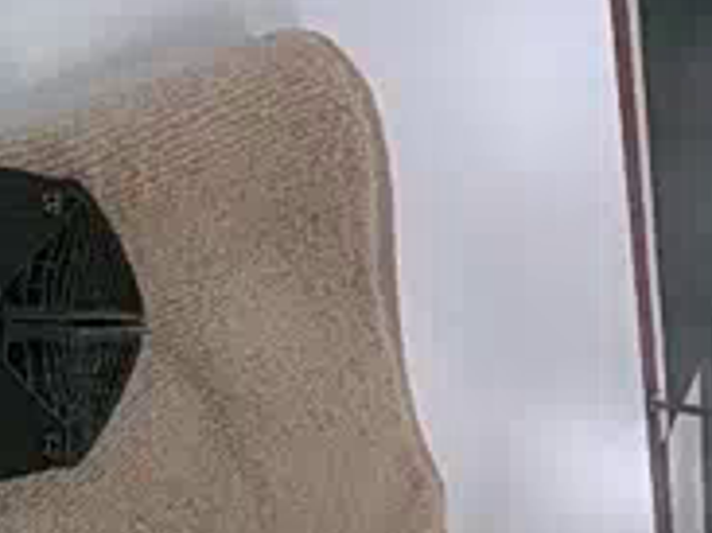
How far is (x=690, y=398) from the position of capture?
412.4 centimetres

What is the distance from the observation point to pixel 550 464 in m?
0.46

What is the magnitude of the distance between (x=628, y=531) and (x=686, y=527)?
4.18 m

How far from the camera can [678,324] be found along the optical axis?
384.6 cm

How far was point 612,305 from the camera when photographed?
50.6cm

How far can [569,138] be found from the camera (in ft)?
1.43

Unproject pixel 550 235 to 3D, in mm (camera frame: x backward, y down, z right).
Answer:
(-430, -16, 101)

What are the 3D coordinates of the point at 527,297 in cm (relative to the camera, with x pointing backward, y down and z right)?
(-41.6, 1.6, 8.6)

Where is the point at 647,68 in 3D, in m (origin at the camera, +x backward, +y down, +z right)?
(-3.206, -0.759, 1.122)

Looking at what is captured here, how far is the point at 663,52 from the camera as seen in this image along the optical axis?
3332 millimetres

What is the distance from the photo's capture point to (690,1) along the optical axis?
11.644 feet

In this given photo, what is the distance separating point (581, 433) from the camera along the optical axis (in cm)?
49.1

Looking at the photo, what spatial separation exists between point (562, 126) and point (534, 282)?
0.08 m

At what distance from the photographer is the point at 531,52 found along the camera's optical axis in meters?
0.40
